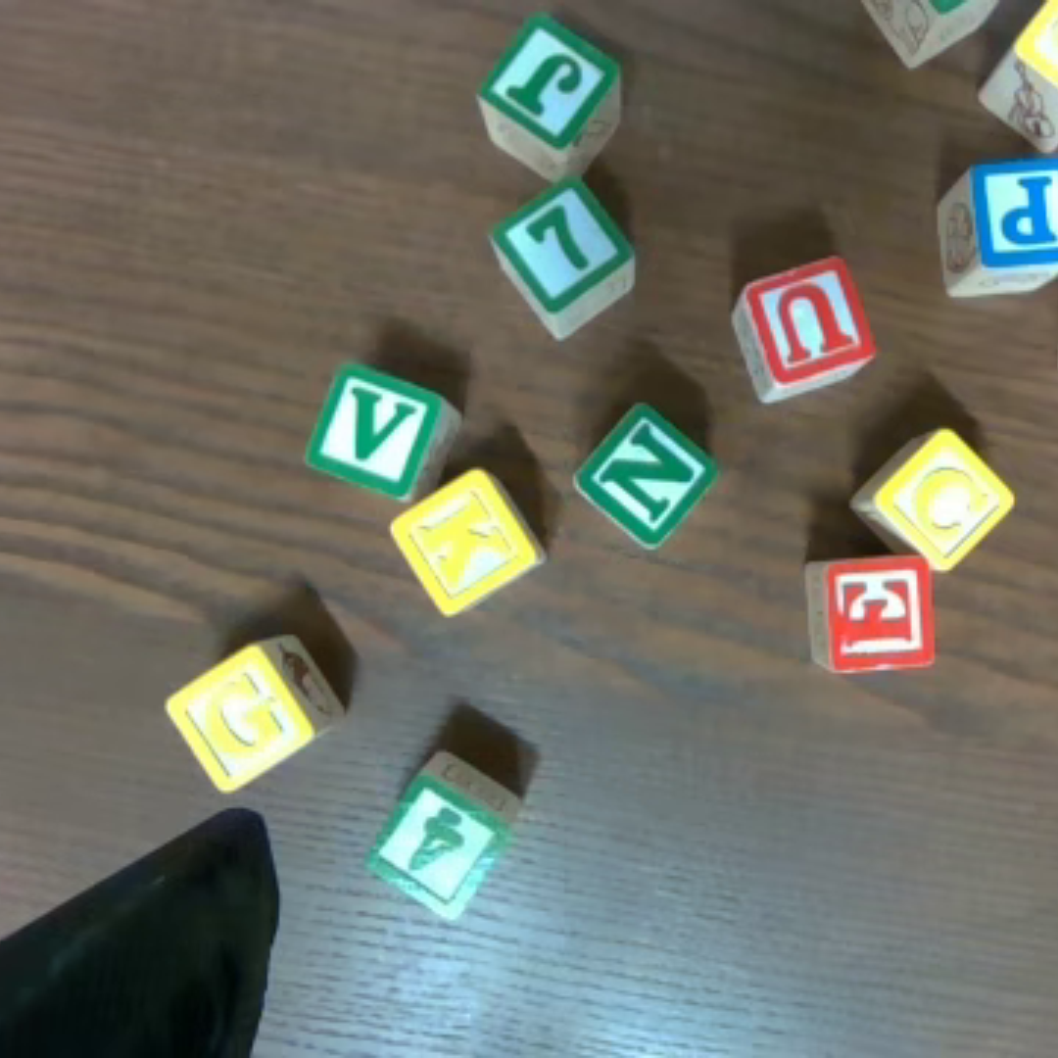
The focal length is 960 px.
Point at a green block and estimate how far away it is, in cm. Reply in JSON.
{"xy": [648, 471], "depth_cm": 26.0}
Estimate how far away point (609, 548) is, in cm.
28.9
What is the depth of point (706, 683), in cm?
29.0
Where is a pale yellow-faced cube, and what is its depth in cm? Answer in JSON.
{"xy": [257, 706], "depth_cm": 25.4}
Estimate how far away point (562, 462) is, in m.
0.29
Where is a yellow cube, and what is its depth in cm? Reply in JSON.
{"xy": [465, 542], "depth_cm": 25.8}
